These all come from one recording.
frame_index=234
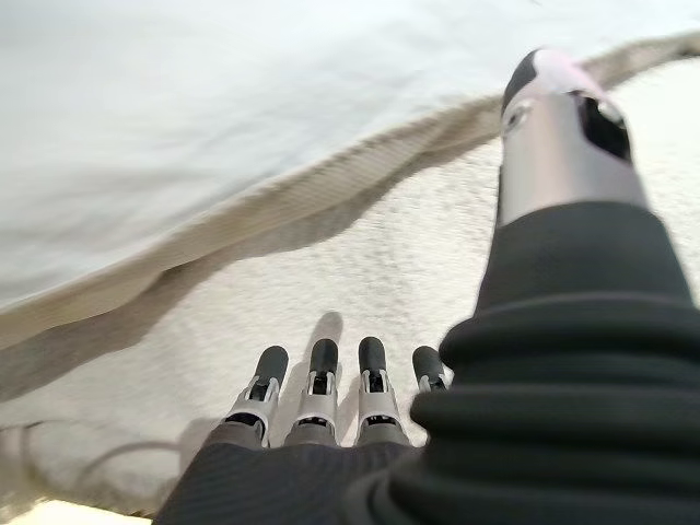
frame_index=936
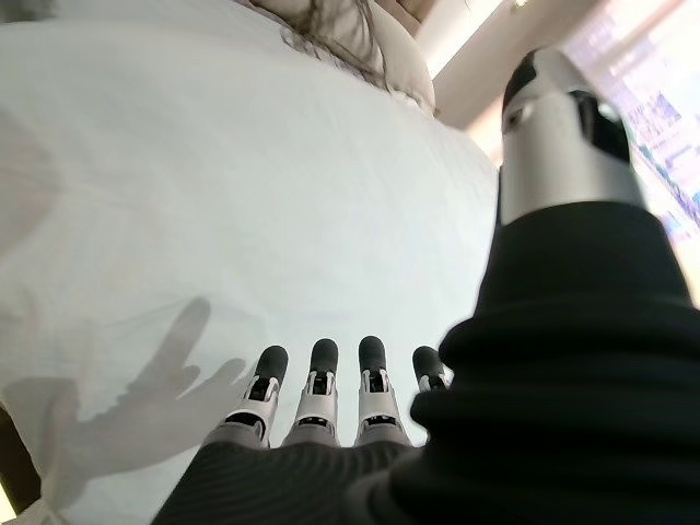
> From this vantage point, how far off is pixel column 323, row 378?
The distance from the camera to pixel column 323, row 378 is 0.120 m.
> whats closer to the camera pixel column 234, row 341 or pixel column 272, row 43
In the comparison between pixel column 234, row 341 and pixel column 272, row 43, the closer to the camera is pixel column 234, row 341.
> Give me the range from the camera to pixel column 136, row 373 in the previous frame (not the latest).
Pixel column 136, row 373 in the previous frame (not the latest) appears at a camera distance of 0.190 m.
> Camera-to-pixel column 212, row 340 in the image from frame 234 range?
Pixel column 212, row 340 in the image from frame 234 has a depth from the camera of 0.186 m.
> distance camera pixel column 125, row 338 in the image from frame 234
Seen from the camera, pixel column 125, row 338 in the image from frame 234 lies at a depth of 0.190 m.
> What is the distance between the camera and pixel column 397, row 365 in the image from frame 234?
The distance from the camera to pixel column 397, row 365 in the image from frame 234 comes out to 0.185 m.
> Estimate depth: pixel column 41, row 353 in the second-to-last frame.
The camera sees pixel column 41, row 353 in the second-to-last frame at a depth of 0.188 m.
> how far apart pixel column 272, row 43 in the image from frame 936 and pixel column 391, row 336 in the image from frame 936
The distance from pixel column 272, row 43 in the image from frame 936 to pixel column 391, row 336 in the image from frame 936 is 0.728 m.
